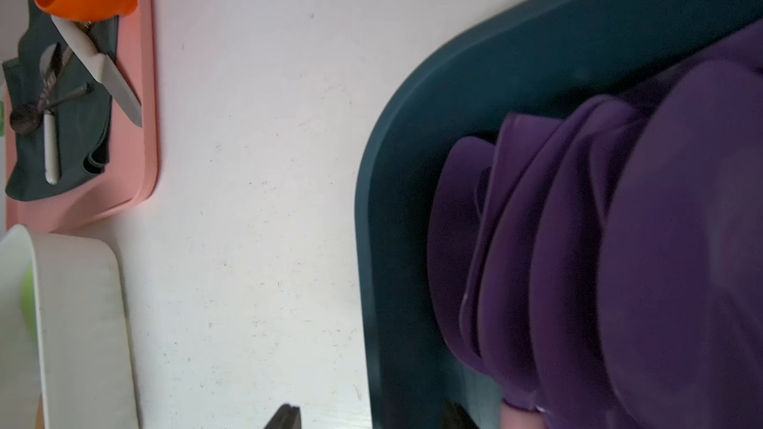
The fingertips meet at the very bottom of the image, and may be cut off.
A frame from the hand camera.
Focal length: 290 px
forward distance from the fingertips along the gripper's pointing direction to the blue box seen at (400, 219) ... 53 mm
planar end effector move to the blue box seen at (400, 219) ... Right: 13 mm; up: 44 mm
